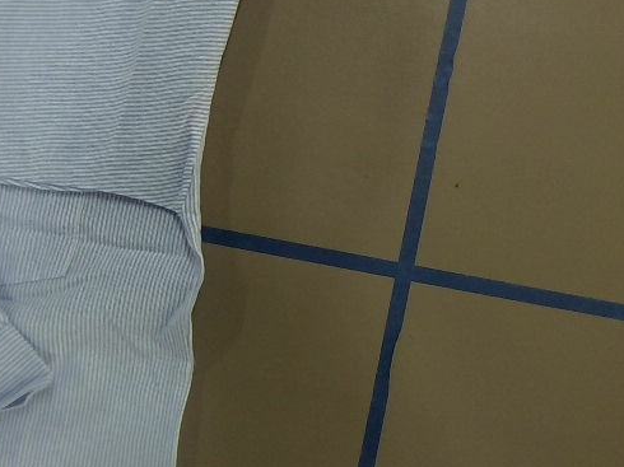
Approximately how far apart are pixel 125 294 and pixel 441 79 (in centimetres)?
22.6

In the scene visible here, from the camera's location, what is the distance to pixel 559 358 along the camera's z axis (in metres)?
0.356

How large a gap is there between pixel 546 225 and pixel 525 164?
39 millimetres

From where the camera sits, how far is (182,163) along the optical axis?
34.7 centimetres

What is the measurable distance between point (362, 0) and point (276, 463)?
28.4cm

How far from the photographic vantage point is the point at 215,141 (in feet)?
1.160

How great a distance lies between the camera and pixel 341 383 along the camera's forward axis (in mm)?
360

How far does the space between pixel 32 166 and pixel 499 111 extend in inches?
11.04

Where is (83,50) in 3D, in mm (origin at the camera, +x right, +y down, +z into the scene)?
(-136, -109, 351)

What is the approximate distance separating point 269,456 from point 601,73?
30.6cm

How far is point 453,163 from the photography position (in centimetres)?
35.1

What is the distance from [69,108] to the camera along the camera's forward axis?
1.154ft

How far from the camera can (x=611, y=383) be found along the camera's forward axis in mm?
356

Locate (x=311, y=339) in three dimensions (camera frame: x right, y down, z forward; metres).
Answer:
(0.000, 0.064, 0.359)

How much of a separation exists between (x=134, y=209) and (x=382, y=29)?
0.602ft

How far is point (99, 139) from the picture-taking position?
1.148ft

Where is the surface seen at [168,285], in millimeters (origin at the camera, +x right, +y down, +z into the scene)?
(-83, 30, 347)

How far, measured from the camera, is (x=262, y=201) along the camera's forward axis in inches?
13.97
